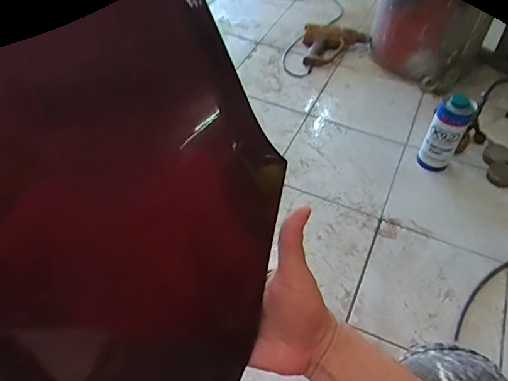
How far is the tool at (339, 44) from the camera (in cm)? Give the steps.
Opposite edges: (304, 66), (367, 35)
Actual size across the view ≈ 23.9 cm
Size in pixels = √((367 − 304)² + (66 − 35)²) = 70 px
Focal length ≈ 450 px
Depth = focal length × actual size / size in pixels = 450 × 23.9 / 70 = 153.6 cm
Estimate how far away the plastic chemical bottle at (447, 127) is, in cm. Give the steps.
Opposite edges: (463, 93), (424, 168)
Actual size across the view ≈ 21.8 cm
Size in pixels = √((463 − 424)² + (168 − 93)²) = 85 px
Depth = focal length × actual size / size in pixels = 450 × 21.8 / 85 = 115.4 cm
